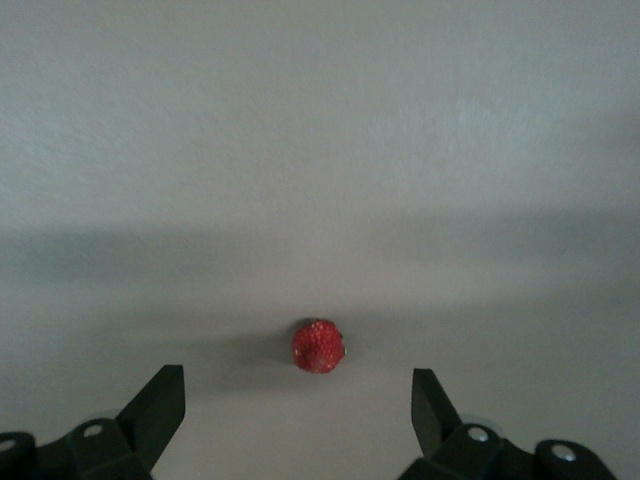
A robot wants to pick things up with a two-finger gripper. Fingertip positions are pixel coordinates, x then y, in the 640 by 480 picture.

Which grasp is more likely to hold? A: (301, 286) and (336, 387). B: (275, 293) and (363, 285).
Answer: A

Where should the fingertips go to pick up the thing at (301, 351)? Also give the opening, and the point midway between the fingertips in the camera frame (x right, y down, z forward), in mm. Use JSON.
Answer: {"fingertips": [[273, 344], [360, 333]], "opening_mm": 52, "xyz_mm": [-4, 57, 232]}

